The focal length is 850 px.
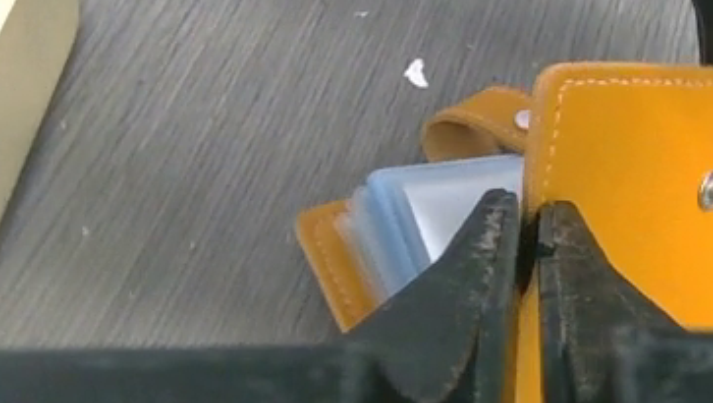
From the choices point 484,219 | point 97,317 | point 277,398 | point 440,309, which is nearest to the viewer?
point 277,398

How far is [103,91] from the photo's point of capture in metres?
0.249

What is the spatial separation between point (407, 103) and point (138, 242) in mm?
80

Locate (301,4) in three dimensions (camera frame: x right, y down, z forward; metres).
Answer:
(-0.016, -0.060, 0.264)

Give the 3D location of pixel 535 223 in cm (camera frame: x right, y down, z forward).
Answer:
(2.8, 0.3, 13.0)

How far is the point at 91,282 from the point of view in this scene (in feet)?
0.734

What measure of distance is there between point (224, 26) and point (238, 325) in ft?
0.302

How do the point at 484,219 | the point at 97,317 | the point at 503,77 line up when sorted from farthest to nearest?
the point at 503,77 → the point at 97,317 → the point at 484,219

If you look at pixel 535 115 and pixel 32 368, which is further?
pixel 535 115

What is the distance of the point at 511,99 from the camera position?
8.82 inches

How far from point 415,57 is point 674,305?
119 mm

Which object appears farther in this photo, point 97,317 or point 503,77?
point 503,77

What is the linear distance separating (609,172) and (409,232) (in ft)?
0.181

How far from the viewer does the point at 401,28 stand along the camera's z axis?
26.1 cm

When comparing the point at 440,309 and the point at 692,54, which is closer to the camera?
the point at 440,309

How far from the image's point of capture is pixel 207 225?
23.0cm

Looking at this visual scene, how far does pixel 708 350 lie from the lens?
1.29 inches

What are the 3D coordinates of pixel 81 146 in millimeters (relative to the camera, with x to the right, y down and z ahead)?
(-70, -15, 241)

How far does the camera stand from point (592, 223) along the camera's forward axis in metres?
0.152

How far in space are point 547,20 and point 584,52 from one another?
0.016 meters

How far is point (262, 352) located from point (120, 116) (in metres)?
0.218

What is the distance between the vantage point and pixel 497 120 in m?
0.216

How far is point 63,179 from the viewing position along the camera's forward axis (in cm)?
23.6
